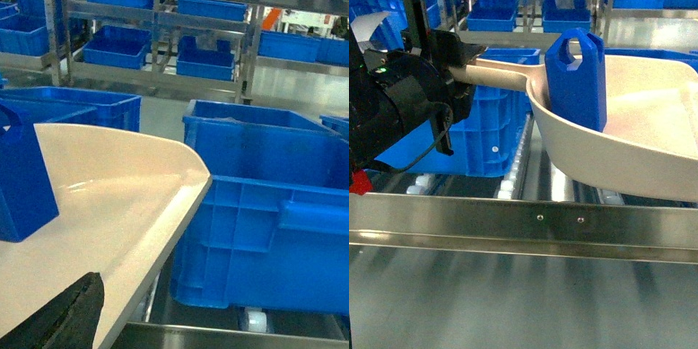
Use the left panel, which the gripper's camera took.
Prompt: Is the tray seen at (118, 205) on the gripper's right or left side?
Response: Left

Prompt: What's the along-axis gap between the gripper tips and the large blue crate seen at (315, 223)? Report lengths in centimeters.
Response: 24.6 cm

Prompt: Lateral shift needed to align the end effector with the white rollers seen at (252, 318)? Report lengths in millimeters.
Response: Right: 44 mm

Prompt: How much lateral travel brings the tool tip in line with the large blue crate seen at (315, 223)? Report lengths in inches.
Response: Right: 4.0 in

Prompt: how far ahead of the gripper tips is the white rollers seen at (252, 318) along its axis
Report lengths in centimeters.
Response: 23.9 cm

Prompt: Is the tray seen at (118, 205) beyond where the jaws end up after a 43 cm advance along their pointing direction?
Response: No

